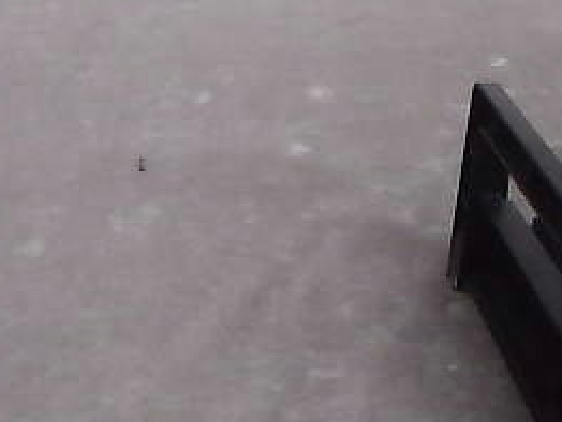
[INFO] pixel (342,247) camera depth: 40.2 centimeters.
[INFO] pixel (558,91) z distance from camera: 54.9 centimeters.
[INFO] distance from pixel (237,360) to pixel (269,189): 13.0 centimeters.
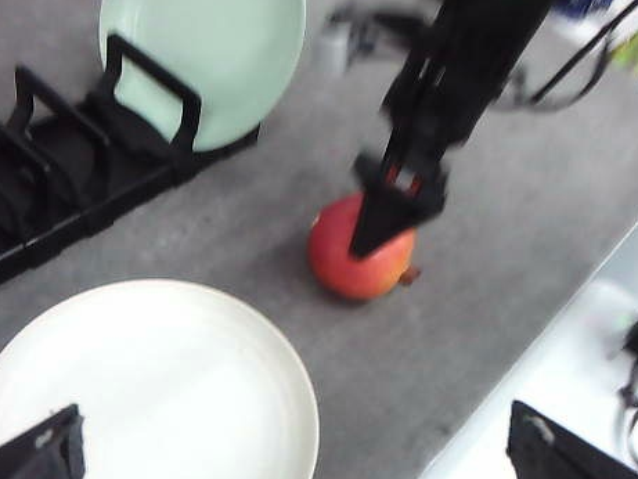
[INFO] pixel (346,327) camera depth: 48.7 centimeters.
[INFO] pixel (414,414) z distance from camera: 45.0 centimeters.
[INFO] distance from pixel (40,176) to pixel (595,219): 51.7 centimeters.
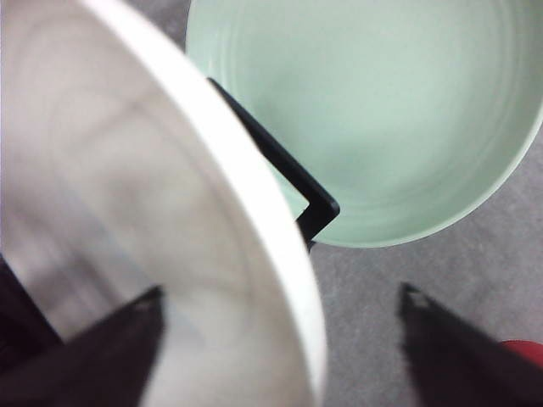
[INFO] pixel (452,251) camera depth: 30.5 centimeters.
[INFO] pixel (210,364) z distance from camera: 16.3 centimeters.
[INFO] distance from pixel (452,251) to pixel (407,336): 21.3 centimeters.
